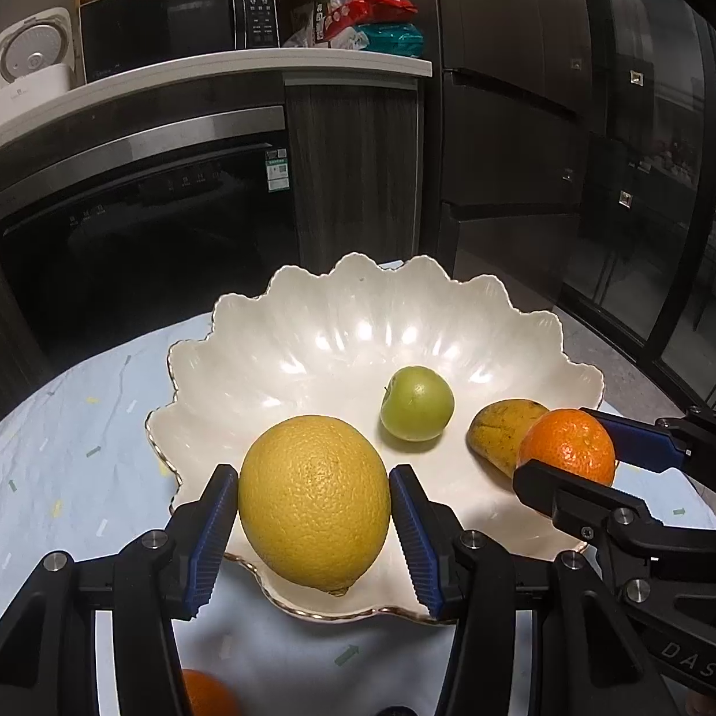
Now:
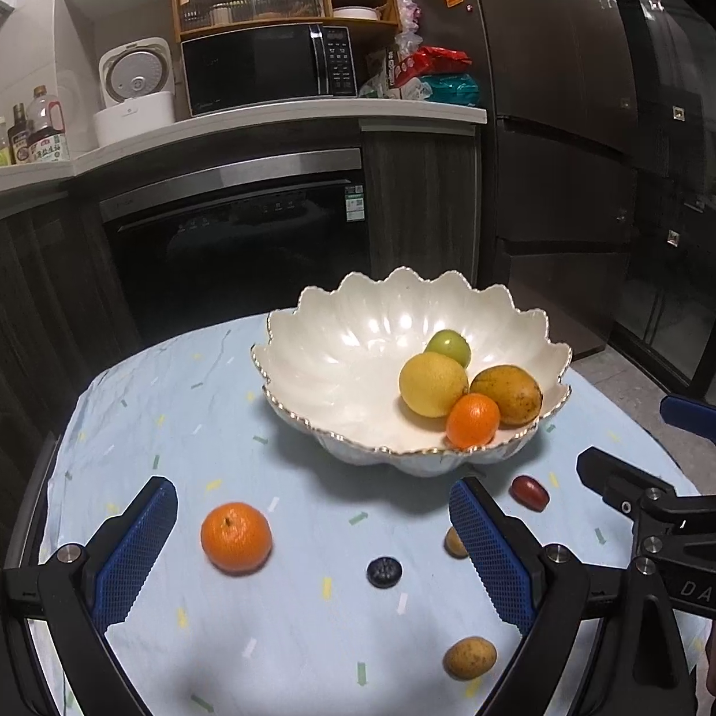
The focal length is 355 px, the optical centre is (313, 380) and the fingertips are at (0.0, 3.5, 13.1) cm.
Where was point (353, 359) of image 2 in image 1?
[300, 395]
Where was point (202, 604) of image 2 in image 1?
out of view
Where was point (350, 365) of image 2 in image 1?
[296, 405]
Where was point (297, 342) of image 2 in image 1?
[216, 382]
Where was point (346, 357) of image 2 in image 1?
[289, 393]
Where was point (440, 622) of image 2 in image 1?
out of view
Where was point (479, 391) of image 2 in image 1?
[490, 443]
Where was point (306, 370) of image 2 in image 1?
[234, 424]
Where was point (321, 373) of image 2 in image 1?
[258, 425]
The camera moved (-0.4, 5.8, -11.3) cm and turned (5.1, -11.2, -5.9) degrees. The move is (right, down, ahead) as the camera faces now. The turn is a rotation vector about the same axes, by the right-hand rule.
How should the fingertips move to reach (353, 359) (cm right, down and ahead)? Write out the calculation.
Same point in image 1: (300, 395)
Lens distortion: small
With the camera's turn undone = (300, 395) rotated by (-5.1, 11.2, 5.9) degrees = (367, 429)
Shift in y = 429 - 359 = 70 px
Pixels from centre = 429 - 380 = 49 px
Depth = (focal length · move down - pixels from centre · move ahead) / shift = (355 · 5.8 - 49 · (-11.3)) / 70 = (2059 - (-553.7)) / 70 = 2612.7 / 70 = 37.3 cm
Right of the camera = (x - centre x) · depth / focal length = (353 - 313) · 37.3 / 355 = 4.2 cm
Down from the camera = (y - centre y) · depth / focal length = (359 - 380) · 37.3 / 355 = -2.2 cm
From the fingertips = (right, down, depth) - fingertips = (4.2, -2.2, 37.3) - (0.0, 3.5, 13.1) = (4.2, -5.7, 24.2) cm
Would closing now pinch that exact spot? no
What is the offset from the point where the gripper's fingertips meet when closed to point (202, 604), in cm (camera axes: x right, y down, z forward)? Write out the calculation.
Same point in image 1: out of view, so can't triangulate
Depth by eye ≈ 18.9 cm
Right of the camera ≈ -7.2 cm
Down from the camera ≈ 14.5 cm
From the fingertips = (right, down, depth) - fingertips = (-7.2, 14.5, 18.9) - (0.0, 3.5, 13.1) = (-7.2, 11.0, 5.8) cm
Would closing now pinch that exact spot? no
